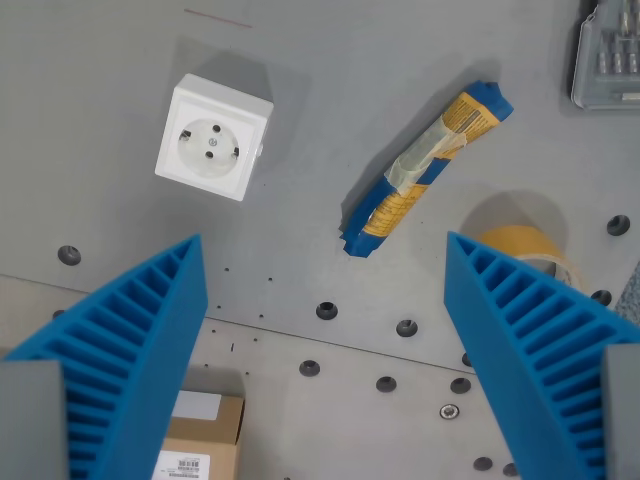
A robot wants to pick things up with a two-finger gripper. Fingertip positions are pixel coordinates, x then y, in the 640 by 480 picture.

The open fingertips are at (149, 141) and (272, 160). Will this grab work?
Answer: Yes

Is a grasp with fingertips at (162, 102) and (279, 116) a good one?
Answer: Yes

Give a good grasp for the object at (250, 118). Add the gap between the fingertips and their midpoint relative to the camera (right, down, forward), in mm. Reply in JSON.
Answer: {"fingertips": [[156, 115], [273, 155]], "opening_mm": 84, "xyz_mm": [-75, -77, 422]}

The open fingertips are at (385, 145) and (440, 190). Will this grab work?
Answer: Yes

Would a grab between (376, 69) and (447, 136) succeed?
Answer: No

